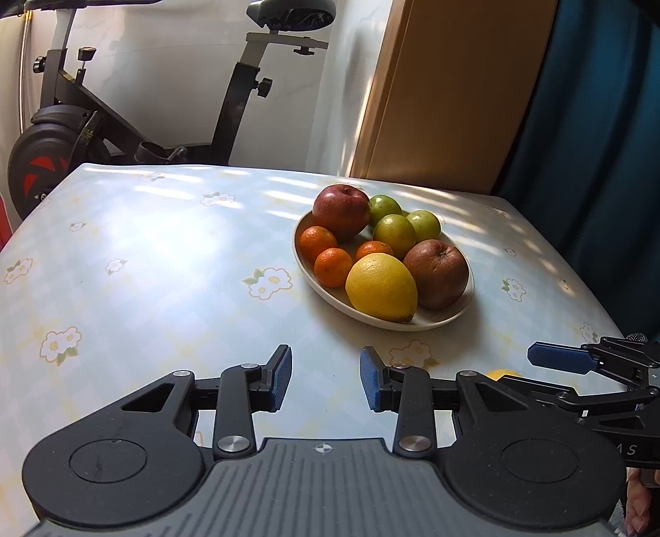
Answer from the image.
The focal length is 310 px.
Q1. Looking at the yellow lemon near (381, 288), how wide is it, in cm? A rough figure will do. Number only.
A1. 6

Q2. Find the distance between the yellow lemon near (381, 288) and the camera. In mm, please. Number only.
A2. 240

